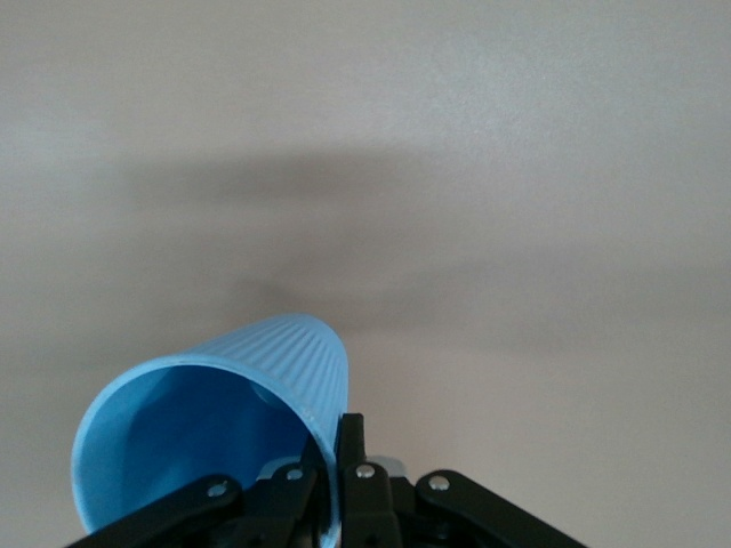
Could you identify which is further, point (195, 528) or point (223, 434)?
point (223, 434)

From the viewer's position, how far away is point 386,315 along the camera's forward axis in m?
0.323

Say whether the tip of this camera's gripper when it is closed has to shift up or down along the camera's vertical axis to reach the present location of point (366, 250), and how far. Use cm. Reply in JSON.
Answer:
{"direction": "up", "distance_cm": 7.7}

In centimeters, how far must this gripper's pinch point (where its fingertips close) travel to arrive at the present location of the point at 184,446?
6.7

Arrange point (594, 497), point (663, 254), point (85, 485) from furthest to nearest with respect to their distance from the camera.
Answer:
point (594, 497) → point (663, 254) → point (85, 485)

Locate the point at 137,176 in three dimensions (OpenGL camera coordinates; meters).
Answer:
(-0.159, 0.068, -0.302)

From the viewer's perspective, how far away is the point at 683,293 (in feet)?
1.009

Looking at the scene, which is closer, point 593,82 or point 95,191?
point 593,82

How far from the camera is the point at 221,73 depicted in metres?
0.280

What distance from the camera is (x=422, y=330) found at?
1.067ft

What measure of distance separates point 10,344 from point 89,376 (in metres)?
0.065

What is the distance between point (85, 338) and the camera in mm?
340

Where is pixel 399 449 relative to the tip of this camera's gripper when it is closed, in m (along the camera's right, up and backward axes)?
(0.036, -0.081, -0.193)

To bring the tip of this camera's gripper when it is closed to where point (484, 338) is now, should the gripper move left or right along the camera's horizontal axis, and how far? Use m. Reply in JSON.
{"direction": "right", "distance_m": 0.096}

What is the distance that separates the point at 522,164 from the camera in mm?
288

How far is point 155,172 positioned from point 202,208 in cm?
3.9

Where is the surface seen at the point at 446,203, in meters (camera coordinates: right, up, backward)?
(0.052, 0.048, -0.297)

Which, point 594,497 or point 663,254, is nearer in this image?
point 663,254

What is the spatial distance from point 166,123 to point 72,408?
0.246m

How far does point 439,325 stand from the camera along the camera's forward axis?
32.3 cm

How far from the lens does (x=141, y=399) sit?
15.8 cm

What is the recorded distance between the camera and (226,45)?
275 mm

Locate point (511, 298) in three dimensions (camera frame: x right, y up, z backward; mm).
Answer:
(102, -16, -315)

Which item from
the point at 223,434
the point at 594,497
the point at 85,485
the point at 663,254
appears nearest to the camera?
the point at 85,485

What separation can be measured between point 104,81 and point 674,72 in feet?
1.178

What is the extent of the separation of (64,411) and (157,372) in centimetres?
27.6

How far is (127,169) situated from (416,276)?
0.213 m
